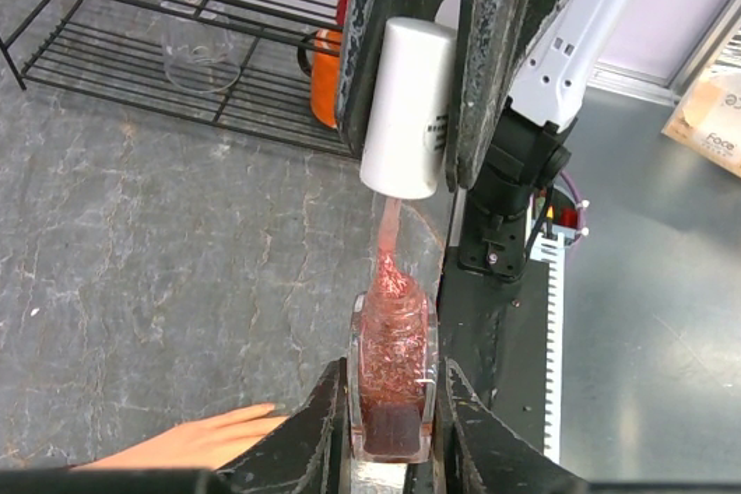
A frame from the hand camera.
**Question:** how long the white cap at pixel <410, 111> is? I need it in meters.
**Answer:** about 0.032 meters

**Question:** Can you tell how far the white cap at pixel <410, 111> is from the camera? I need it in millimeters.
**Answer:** about 99 millimeters

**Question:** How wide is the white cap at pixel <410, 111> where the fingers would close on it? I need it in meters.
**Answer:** about 0.014 meters

